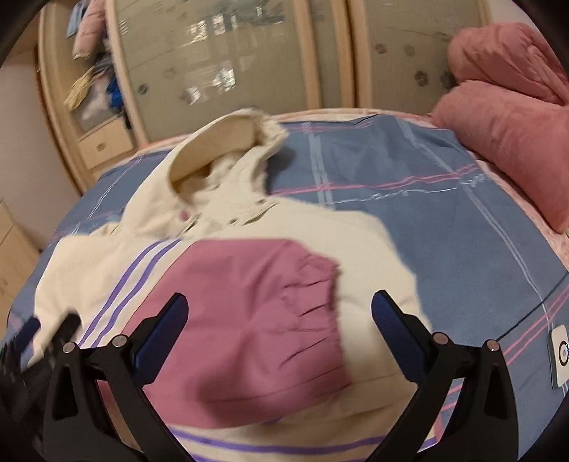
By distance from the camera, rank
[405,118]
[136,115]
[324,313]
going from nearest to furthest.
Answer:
[324,313], [405,118], [136,115]

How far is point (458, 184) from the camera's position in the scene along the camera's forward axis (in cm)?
32.9

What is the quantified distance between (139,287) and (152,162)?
580 millimetres

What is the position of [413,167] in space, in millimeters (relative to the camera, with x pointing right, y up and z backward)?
(279, 134, -388)

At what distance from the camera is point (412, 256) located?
24.1 cm

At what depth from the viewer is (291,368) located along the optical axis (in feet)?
0.397

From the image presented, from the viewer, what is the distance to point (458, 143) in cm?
44.9

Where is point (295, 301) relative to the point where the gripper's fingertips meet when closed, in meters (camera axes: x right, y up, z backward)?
(0.008, -0.012, -0.018)

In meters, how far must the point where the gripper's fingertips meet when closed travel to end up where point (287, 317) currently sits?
0.025

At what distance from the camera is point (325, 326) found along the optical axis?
0.136m

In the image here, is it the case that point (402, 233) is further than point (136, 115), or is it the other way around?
point (136, 115)

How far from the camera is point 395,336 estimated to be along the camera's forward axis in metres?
0.079

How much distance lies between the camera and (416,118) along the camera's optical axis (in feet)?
2.112

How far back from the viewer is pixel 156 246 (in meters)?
0.204

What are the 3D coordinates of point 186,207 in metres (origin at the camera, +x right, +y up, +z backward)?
(-0.134, 0.034, -0.287)

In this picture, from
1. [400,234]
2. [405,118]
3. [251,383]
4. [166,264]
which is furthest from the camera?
[405,118]

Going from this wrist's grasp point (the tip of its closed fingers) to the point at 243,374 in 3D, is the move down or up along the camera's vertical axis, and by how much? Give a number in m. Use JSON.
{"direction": "down", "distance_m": 0.057}

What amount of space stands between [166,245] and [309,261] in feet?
0.482

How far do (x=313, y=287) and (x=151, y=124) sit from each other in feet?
3.308

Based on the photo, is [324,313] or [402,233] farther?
[402,233]

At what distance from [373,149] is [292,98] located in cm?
48.2

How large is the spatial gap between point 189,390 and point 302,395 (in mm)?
77

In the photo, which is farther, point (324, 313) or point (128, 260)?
point (128, 260)

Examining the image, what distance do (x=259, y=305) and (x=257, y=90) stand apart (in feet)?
2.745

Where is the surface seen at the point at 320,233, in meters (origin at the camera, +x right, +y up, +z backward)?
(0.040, -0.002, -0.225)

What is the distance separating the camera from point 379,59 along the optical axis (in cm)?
60.7

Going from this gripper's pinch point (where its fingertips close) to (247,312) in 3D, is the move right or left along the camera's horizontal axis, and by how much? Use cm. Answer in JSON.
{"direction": "left", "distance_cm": 2.5}
